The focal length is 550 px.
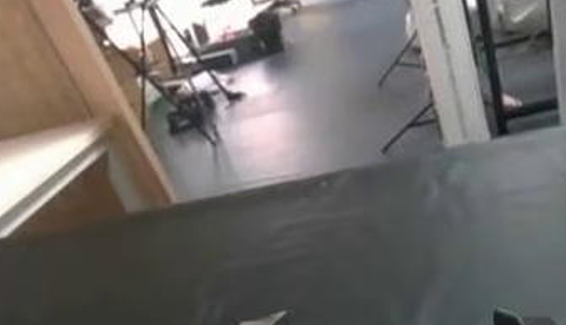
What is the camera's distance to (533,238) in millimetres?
453

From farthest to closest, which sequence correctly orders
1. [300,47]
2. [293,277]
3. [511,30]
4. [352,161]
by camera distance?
[300,47], [511,30], [352,161], [293,277]

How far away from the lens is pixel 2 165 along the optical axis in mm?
1313

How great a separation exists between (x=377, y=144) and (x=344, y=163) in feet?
0.68

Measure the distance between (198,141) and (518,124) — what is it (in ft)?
6.81

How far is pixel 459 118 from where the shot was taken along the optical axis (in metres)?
1.33

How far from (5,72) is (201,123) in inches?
83.09

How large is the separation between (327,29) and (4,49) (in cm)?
409.4

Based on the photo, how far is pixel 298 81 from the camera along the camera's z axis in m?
4.18

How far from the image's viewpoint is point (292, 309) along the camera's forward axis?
0.49 m

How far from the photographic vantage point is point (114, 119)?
1407 millimetres

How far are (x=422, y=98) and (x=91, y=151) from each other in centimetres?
217.6

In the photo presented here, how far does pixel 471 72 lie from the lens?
1.28 meters

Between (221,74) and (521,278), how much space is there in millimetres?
4852

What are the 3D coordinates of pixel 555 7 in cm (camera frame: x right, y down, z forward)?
(68.9, -39.5, 133.1)

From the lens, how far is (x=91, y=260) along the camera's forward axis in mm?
711

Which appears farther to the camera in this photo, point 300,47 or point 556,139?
point 300,47

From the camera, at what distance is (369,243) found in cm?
53.5

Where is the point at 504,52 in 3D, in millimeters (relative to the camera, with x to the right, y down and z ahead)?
(1377, -685, 3299)

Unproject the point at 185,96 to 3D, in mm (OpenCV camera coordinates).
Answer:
(-692, -476, 4196)

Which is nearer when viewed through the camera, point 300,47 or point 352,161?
point 352,161

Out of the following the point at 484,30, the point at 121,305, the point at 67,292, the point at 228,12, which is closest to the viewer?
the point at 121,305

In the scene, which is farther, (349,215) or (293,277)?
(349,215)
